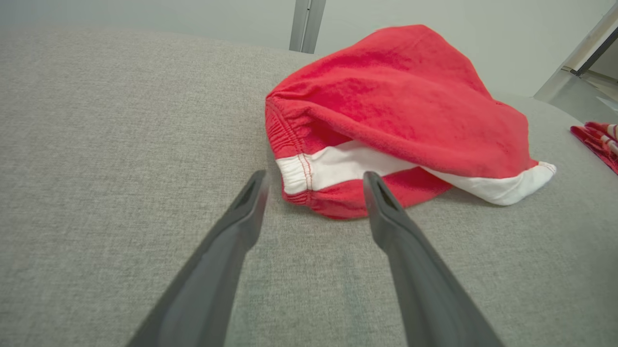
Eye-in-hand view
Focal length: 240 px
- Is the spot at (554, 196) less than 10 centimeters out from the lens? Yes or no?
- no
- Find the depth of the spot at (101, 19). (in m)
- Around 0.531 meters.
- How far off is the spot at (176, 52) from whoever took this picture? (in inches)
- The camera is 10.5 inches from the spot at (176, 52).
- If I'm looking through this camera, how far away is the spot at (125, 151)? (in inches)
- 6.1 inches from the camera.
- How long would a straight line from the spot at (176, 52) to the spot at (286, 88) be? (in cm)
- Approximately 18.7 centimeters.
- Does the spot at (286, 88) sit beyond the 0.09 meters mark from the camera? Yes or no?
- yes
